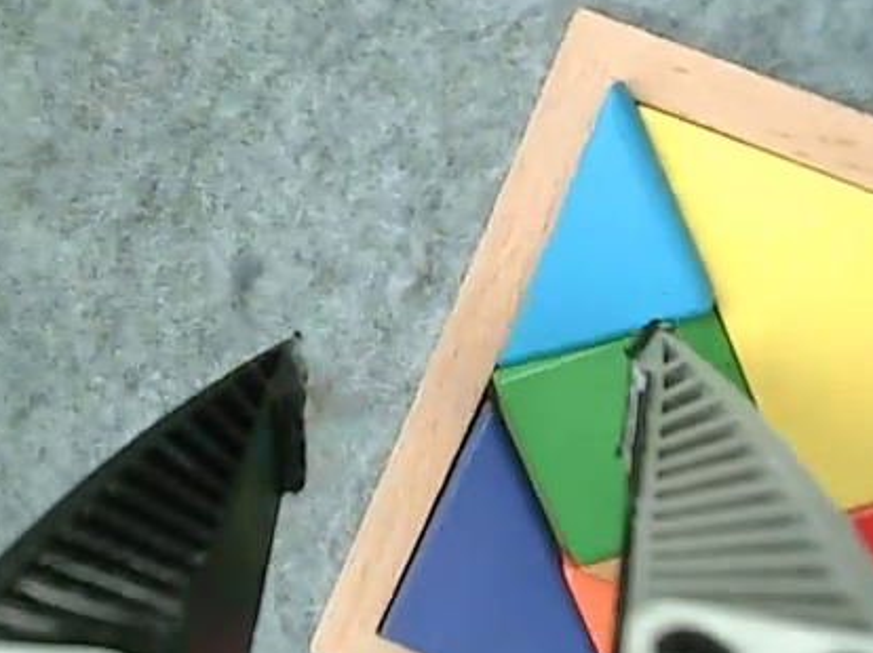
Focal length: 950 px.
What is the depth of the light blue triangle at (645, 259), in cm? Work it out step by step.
True span ≈ 2.4 cm
Edge pixels: (555, 223), (710, 285)
Apparent span = sqrt((710 - 555)^2 + (285 - 223)^2) = 167 px
Distance = focal length * true span / apparent span = 950 * 2.4 / 167 = 13.7 cm
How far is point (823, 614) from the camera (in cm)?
7.8
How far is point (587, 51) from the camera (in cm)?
14.0
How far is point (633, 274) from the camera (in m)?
0.145
